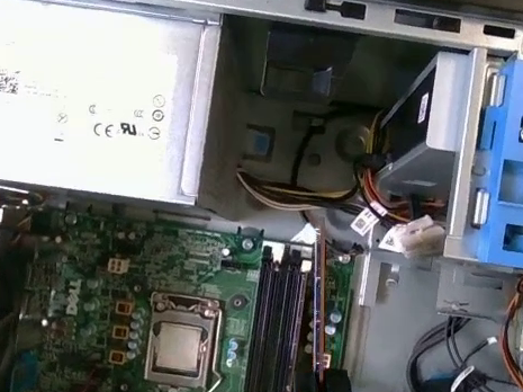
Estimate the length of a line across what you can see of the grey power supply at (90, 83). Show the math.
Actual size ≈ 8.0 cm
Opposite edges: (75, 193), (102, 2)
Apparent size = sqrt((102 - 75)^2 + (193 - 2)^2) = 193 px
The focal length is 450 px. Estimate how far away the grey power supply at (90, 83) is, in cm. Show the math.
Depth = focal length * actual size / apparent size = 450 * 8.0 / 193 = 18.7 cm
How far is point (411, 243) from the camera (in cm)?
21.4
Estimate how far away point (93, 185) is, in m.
0.185
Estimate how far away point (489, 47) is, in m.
0.178
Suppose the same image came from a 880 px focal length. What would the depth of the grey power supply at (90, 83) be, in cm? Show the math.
Depth = focal length * actual size / apparent size = 880 * 8.0 / 193 = 36.5 cm
